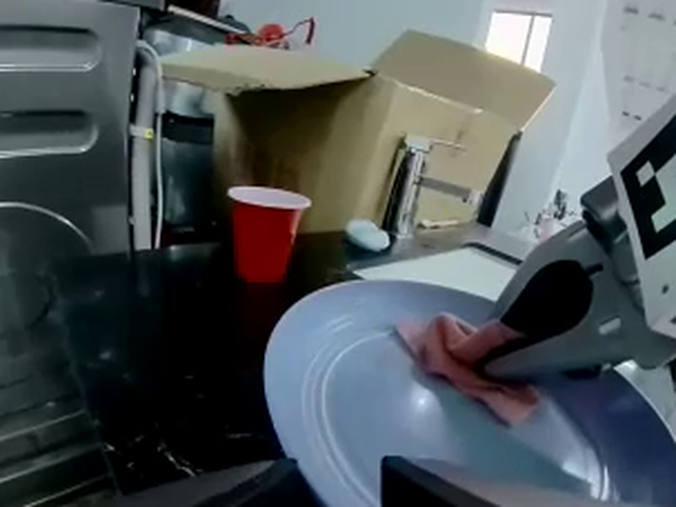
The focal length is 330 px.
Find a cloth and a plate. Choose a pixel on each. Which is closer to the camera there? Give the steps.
Cloth: pixel (448, 350), depth ≈ 21.9 cm
Plate: pixel (348, 396), depth ≈ 19.0 cm
Compare the depths: 19.0 < 21.9
Closer to the camera: plate
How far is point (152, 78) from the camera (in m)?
0.368
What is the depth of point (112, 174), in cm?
36.2
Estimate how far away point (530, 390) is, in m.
0.207
